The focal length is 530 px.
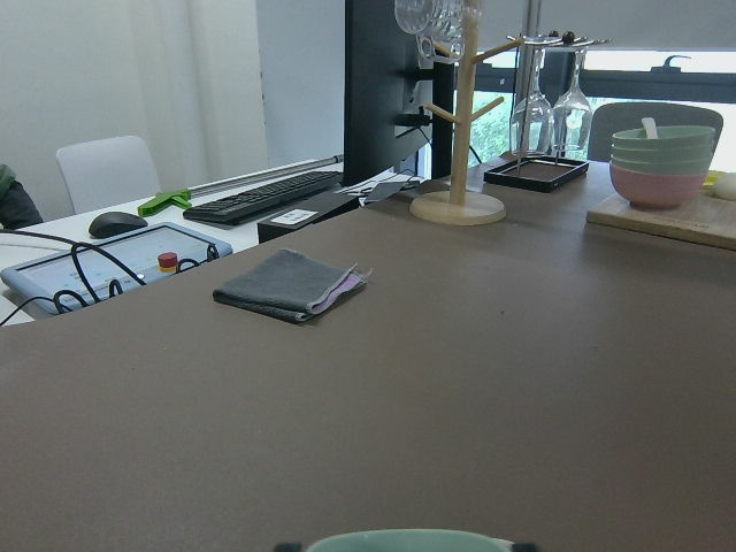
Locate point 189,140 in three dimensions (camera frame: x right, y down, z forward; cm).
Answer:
(-83.3, -64.3, 248.5)

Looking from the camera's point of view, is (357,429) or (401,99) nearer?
(357,429)

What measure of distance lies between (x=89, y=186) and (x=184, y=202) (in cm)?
80.4

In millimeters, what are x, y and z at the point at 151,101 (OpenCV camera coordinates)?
(-1009, -825, 2482)

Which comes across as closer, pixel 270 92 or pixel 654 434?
pixel 654 434

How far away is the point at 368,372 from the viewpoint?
0.436m

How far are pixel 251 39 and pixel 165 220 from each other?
52.38 inches

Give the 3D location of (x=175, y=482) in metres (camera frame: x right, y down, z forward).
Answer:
(-0.119, 0.125, 0.328)

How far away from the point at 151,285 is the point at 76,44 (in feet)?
7.220

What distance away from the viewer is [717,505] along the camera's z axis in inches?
12.17

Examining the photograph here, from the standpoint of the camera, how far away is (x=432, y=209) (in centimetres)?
80.9

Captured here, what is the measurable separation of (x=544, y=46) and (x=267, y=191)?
0.668 metres

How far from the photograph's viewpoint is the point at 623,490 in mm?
320

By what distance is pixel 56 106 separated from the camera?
89.82 inches

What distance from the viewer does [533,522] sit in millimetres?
300

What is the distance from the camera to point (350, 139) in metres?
0.834

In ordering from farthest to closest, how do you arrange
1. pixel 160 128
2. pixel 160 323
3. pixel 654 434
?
pixel 160 128 > pixel 160 323 > pixel 654 434

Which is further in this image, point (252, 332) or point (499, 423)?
point (252, 332)

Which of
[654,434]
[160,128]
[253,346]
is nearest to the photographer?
[654,434]

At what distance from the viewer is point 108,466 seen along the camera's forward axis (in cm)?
34.1

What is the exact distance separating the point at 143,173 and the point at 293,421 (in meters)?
1.817

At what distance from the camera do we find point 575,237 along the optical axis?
2.391ft

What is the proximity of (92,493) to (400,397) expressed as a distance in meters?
0.212
